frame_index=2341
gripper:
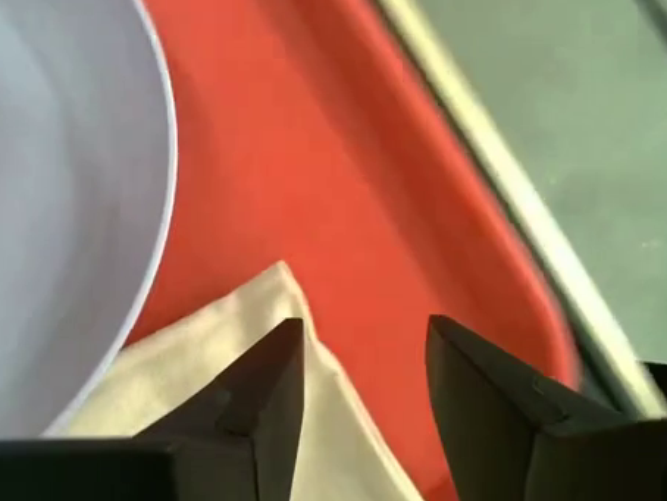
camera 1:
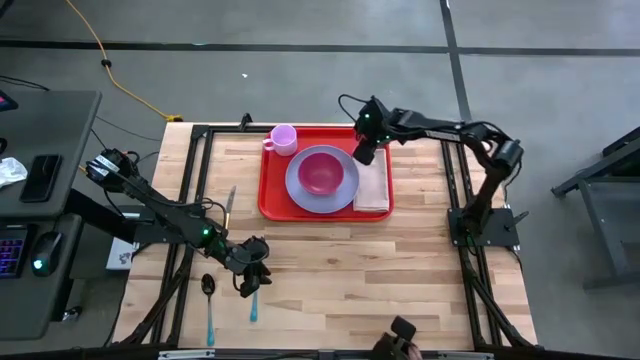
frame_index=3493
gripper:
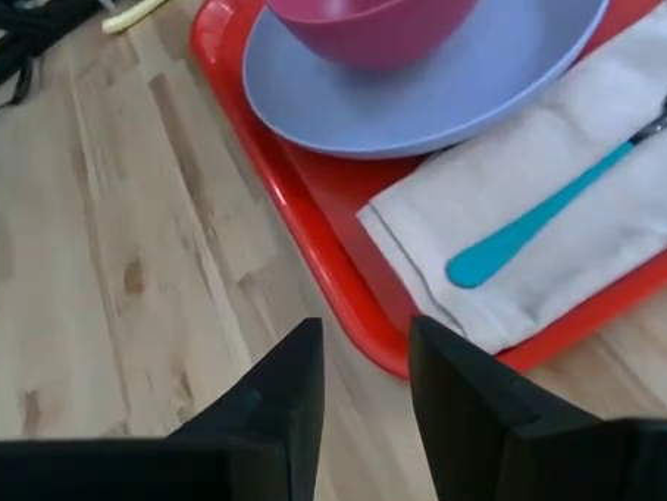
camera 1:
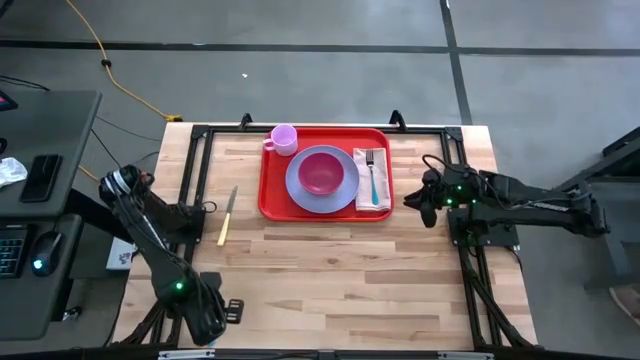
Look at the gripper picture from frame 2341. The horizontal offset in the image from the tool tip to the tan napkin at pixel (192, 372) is six centimetres to the left.
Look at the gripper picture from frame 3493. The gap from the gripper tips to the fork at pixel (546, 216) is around eighteen centimetres.
